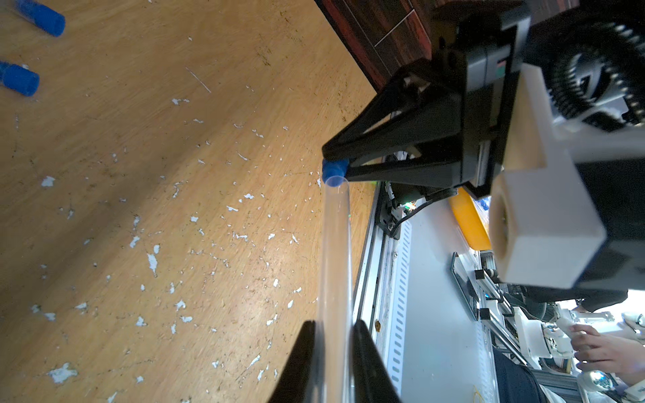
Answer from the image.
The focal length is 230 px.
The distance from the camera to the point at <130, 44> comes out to 21.6 centimetres.
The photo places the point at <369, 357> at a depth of 7.1 centimetres.
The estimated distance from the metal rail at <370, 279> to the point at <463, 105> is 30.5 centimetres.
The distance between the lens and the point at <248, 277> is 23.5 centimetres.
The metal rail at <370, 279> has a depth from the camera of 37.1 centimetres.
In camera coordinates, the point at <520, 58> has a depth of 10.3 centimetres.
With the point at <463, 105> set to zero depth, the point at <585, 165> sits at -3.5 centimetres.
